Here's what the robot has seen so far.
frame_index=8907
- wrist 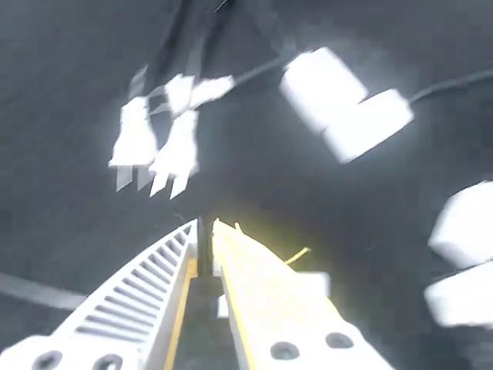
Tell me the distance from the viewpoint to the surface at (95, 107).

9.3 inches

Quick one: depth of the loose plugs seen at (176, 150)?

9.1 inches

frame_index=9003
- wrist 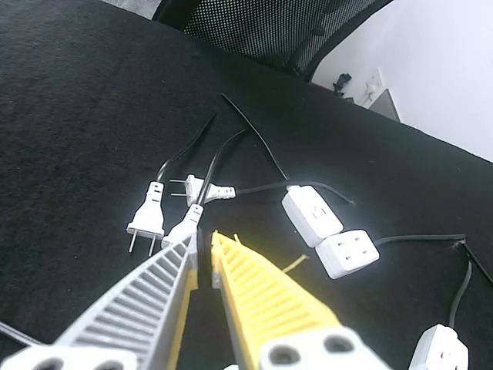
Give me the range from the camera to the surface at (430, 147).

18.3 inches

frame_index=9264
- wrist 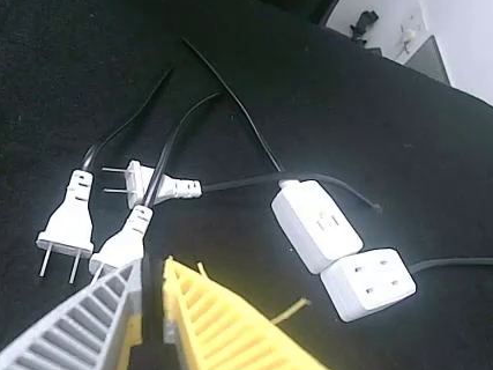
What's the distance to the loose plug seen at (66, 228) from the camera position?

8.8 inches

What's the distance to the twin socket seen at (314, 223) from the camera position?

11.1 inches

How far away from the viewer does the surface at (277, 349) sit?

3.6 inches

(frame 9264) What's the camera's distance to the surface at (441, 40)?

39.5 inches

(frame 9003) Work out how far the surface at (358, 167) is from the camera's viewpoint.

14.9 inches

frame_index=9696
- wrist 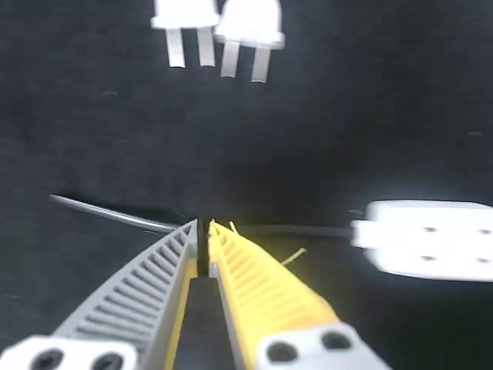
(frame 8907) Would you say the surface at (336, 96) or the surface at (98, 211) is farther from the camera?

the surface at (336, 96)

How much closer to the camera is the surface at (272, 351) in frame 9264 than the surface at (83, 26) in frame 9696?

2.2 inches

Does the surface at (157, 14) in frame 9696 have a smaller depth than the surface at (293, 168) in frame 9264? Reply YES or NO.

YES

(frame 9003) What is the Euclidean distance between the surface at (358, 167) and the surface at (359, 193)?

1.5 inches

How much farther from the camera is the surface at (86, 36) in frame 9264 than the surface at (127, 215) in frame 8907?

4.2 inches

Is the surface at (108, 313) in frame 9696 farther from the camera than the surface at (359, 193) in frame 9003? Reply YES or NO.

NO

